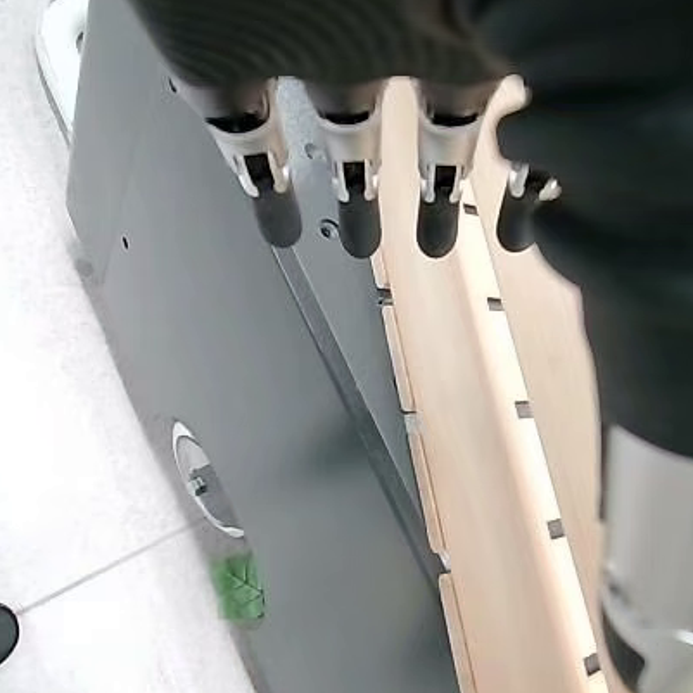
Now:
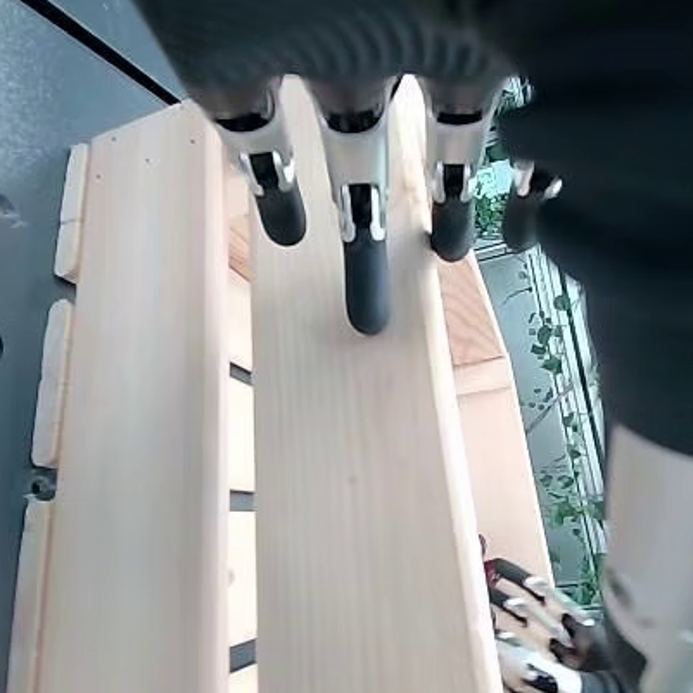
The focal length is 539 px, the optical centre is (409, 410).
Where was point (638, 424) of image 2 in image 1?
on the gripper
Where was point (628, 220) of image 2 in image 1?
on the gripper
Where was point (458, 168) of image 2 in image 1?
on the gripper
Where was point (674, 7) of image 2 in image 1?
on the gripper
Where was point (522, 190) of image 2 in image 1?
on the gripper
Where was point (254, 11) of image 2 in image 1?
on the gripper
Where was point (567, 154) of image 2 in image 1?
on the gripper
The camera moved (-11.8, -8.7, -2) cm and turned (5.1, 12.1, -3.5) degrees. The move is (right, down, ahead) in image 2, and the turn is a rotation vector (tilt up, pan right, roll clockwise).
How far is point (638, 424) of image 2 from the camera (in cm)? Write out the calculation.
In image 1: it moves with the camera, so can't triangulate
Estimated depth ≈ 6.6 cm
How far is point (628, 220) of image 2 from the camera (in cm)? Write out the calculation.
In image 1: it moves with the camera, so can't triangulate
Estimated depth ≈ 5.6 cm
